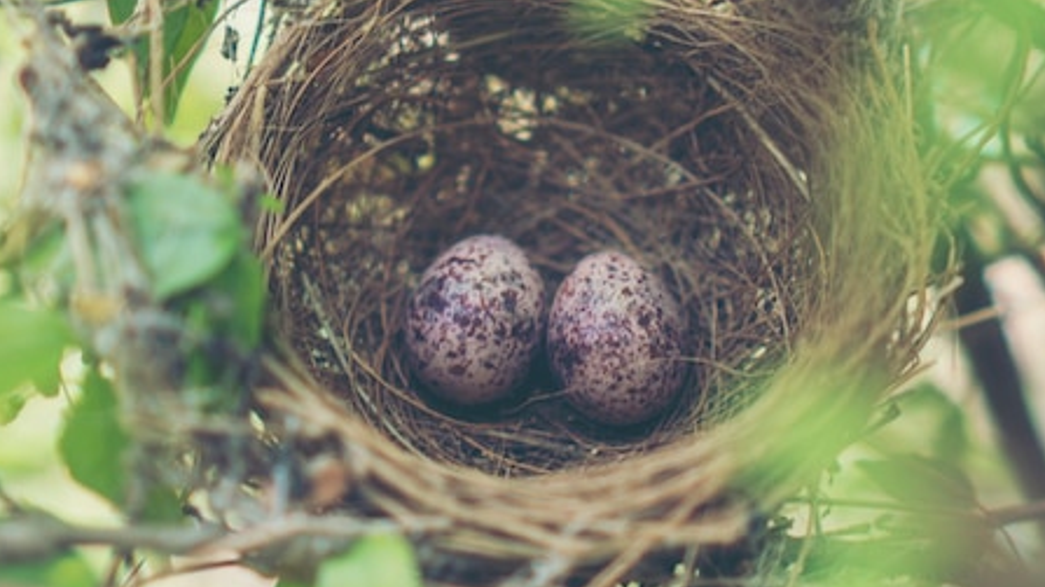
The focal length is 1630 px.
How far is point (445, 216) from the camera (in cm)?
25.3
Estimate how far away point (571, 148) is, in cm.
24.9
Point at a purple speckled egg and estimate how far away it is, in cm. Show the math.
Location: (616, 340)
Edge pixels: (597, 253), (634, 422)
Span in pixels = sqrt((634 - 597)^2 + (422 - 253)^2) = 173 px
Real span ≈ 2.5 cm
Distance from the camera = focal length * real span / span in pixels = 1630 * 2.5 / 173 = 23.6 cm
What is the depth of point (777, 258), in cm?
22.5
